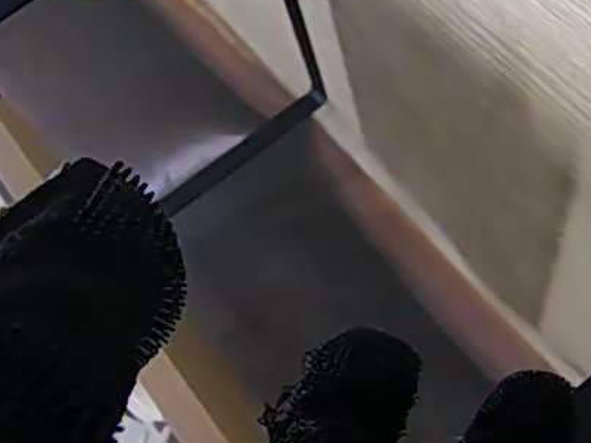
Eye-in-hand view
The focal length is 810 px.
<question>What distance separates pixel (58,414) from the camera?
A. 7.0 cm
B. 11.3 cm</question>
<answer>A. 7.0 cm</answer>
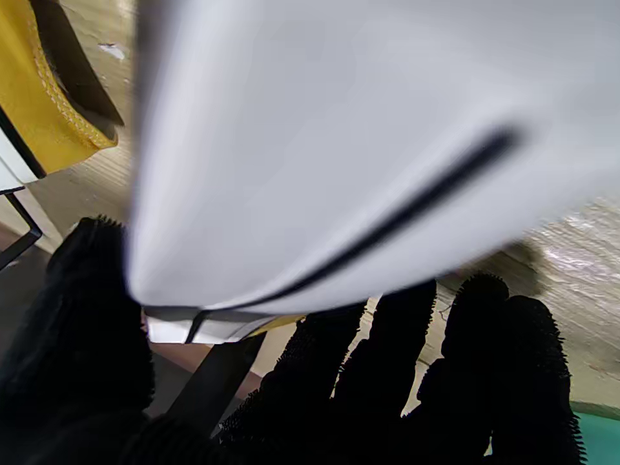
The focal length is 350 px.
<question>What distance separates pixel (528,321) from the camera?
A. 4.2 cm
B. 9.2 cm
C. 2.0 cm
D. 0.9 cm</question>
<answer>B. 9.2 cm</answer>
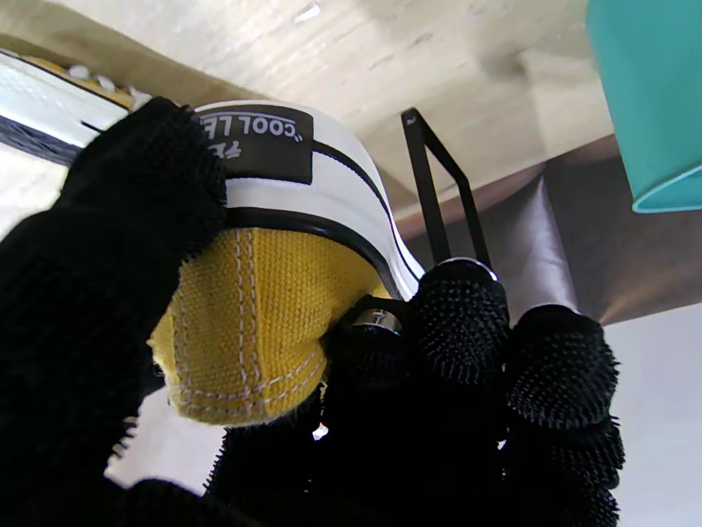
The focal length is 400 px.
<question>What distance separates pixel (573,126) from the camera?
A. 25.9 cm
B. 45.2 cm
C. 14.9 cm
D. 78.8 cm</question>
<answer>B. 45.2 cm</answer>
